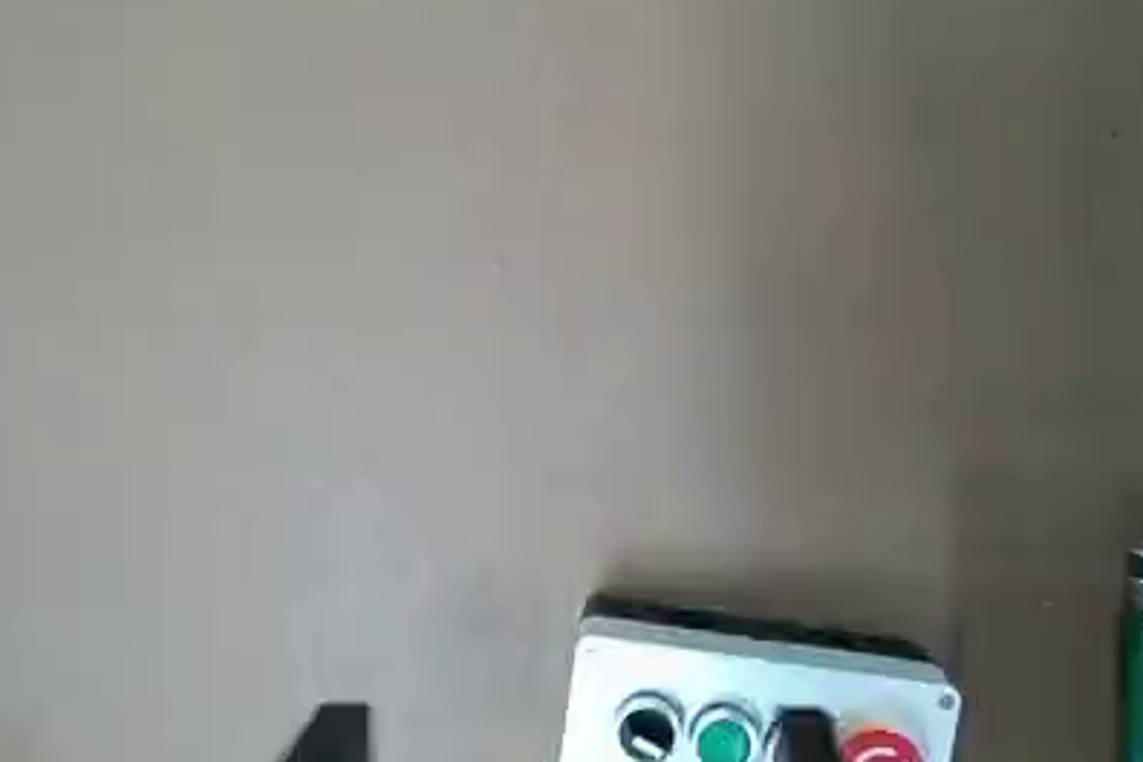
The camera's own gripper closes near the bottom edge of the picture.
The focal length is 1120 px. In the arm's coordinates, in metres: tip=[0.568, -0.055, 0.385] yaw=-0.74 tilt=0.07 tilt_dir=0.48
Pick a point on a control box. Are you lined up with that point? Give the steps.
Control box: pixel (679, 694)
Going straight down, the gripper lands at: (613, 449)
Gap right in the image ≈ 0.029 m
Gap up in the image ≈ -0.099 m
Image right, in the arm's axes = (cos(yaw), sin(yaw)) = (cos(-0.74), sin(-0.74)) = (0.738, -0.674)
Image up, in the arm's axes = (-sin(yaw), cos(yaw)) = (0.674, 0.738)
Move = gap right * image right + gap up * image up = 0.029 * (0.738, -0.674) + (-0.099) * (0.674, 0.738) = (-0.045, -0.093) m
New position = tip + move = (0.568, -0.055) + (-0.045, -0.093) = (0.523, -0.148) m
Distance to move = sqrt((-0.045)^2 + (-0.093)^2) = 0.103 m
Lined up (within 0.02 m)? 0.103 >= 0.02, so no
